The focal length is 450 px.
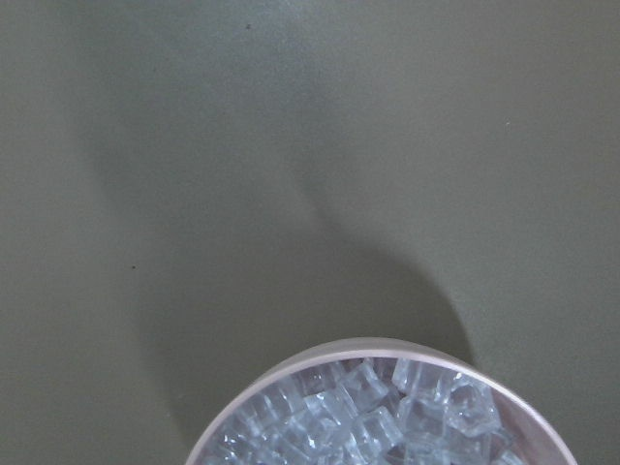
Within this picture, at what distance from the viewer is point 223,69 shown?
0.284 m

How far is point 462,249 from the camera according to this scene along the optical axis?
11.27 inches

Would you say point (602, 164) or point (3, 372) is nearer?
point (602, 164)

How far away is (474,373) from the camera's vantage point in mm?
197

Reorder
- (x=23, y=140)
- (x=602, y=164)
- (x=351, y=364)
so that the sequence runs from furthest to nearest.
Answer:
(x=23, y=140), (x=602, y=164), (x=351, y=364)

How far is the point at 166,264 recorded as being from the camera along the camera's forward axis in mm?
300

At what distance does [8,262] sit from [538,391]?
1.203 ft

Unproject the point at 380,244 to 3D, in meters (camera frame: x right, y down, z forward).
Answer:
(0.045, 0.009, 0.289)

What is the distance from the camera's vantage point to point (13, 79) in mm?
293

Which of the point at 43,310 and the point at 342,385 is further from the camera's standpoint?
the point at 43,310

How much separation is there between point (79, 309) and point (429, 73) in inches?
10.96

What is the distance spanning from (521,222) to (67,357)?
318 millimetres

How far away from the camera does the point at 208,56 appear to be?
11.17 inches

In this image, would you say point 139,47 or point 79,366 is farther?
point 79,366

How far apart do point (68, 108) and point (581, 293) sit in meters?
0.352

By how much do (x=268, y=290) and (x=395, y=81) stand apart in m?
0.156

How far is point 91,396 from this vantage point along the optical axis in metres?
0.313

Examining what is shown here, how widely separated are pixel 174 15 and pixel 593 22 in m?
0.256

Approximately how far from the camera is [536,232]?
282 millimetres

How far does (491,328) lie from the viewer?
0.953 ft

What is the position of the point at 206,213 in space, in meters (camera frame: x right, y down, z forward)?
(-0.069, -0.012, 0.294)

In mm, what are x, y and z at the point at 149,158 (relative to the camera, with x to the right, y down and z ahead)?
(-106, -48, 293)

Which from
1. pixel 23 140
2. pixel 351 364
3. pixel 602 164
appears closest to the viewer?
pixel 351 364
